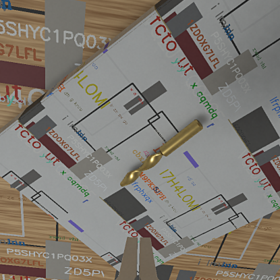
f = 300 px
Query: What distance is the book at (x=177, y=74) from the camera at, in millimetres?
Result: approx. 163 millimetres
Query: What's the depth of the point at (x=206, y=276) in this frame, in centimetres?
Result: approx. 27.9 centimetres
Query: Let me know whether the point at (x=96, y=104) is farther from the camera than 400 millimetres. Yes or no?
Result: no
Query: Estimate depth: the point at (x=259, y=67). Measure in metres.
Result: approx. 0.161 metres
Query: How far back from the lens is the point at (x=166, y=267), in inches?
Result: approx. 10.7 inches
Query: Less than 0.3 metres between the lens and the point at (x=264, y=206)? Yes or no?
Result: yes
